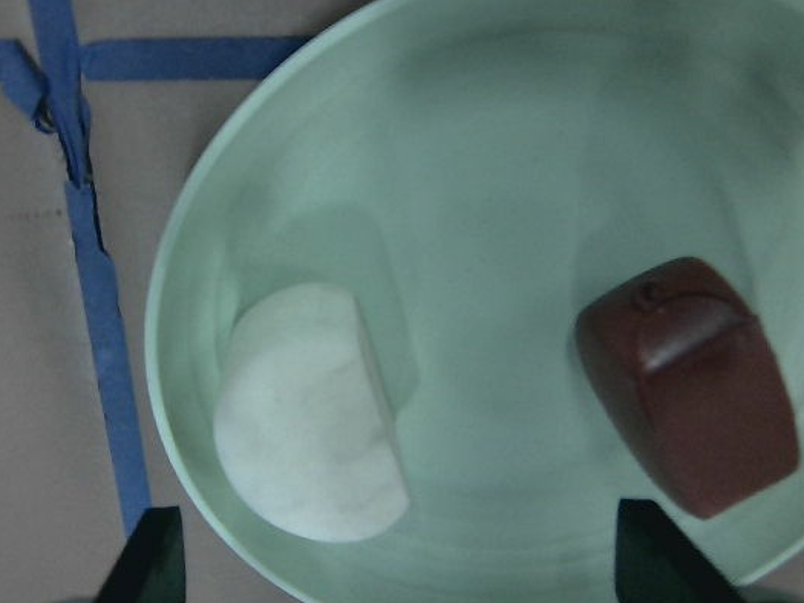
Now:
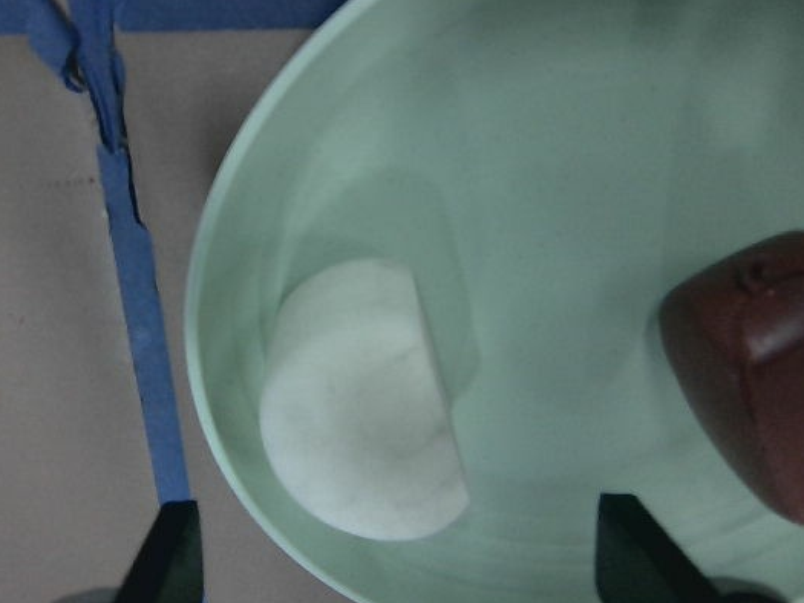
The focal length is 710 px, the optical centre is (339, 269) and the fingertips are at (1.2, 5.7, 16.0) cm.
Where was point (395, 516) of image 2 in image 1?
[339, 518]
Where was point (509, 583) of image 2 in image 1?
[447, 585]
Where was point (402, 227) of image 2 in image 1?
[343, 254]
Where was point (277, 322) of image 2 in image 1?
[231, 341]
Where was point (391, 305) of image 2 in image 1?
[333, 323]
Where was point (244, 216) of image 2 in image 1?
[199, 245]
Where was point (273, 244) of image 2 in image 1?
[226, 270]
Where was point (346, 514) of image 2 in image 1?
[294, 518]
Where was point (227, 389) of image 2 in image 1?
[184, 404]
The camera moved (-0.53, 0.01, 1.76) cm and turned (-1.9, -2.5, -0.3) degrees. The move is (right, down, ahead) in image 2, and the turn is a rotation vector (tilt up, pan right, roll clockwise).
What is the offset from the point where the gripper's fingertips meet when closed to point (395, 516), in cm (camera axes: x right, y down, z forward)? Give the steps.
Match in image 1: (339, 518)
Lens distortion: small
With the camera's turn undone = (339, 518) rotated by (1.9, 2.5, 0.3) degrees = (369, 492)
Shift in x = 369 − 395 = -26 px
Pixels from centre = 369 − 339 = 30 px
Depth = (focal length × move right − pixels from centre × move ahead) ÷ shift = (710 × (-0.53) − 30 × 1.76) ÷ (-26) = (-376.3 − 52.8) ÷ (-26) = -429.1 ÷ (-26) = 16.5 cm
Right of the camera = (x − centre x) × depth ÷ focal length = (395 − 339) × 16.5 ÷ 710 = 1.3 cm
Down from the camera = (y − centre y) × depth ÷ focal length = (516 − 269) × 16.5 ÷ 710 = 5.7 cm
From the fingertips = (right, down, depth) − fingertips = (1.3, 5.7, 16.5) − (1.2, 5.7, 16.0) = (0.1, 0.0, 0.5) cm
Between the fingers? yes
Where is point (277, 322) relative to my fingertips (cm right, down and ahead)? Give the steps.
Match in image 1: (231, 341)
Lens distortion: small
With the camera's turn undone = (231, 341) rotated by (1.9, 2.5, 0.3) degrees = (262, 316)
Shift in x = 262 − 277 = -15 px
Pixels from centre = 262 − 339 = -77 px
Depth = (focal length × move right − pixels from centre × move ahead) ÷ shift = (710 × (-0.53) − (-77) × 1.76) ÷ (-15) = (-376.3 − (-135.52)) ÷ (-15) = -240.78 ÷ (-15) = 16.1 cm
Right of the camera = (x − centre x) × depth ÷ focal length = (277 − 339) × 16.1 ÷ 710 = -1.4 cm
Down from the camera = (y − centre y) × depth ÷ focal length = (322 − 269) × 16.1 ÷ 710 = 1.2 cm
From the fingertips = (right, down, depth) − fingertips = (-1.4, 1.2, 16.1) − (1.2, 5.7, 16.0) = (-2.6, -4.5, 0.1) cm
Between the fingers? no
